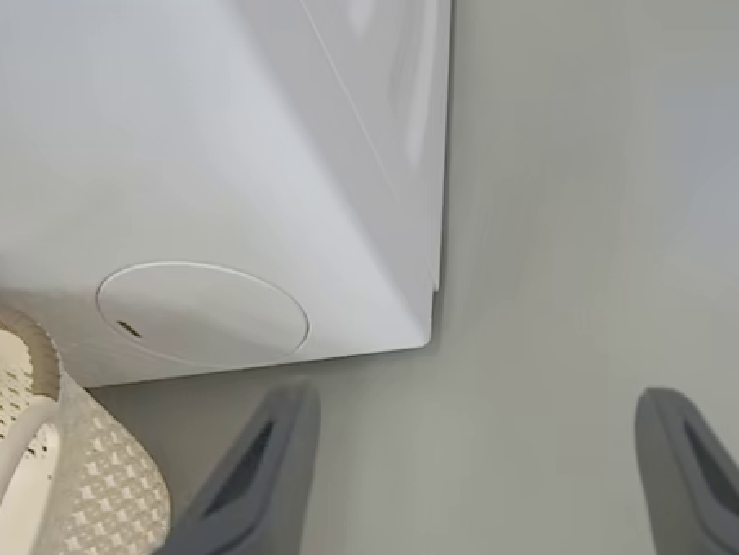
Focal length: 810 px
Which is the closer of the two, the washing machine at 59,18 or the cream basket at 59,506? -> The washing machine is closest.
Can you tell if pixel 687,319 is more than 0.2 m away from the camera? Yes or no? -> yes
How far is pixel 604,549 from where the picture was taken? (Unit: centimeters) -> About 36.8 cm from the camera.
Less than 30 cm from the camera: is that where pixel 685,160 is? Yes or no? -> no
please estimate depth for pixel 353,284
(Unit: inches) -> Estimated at 15.5 in.
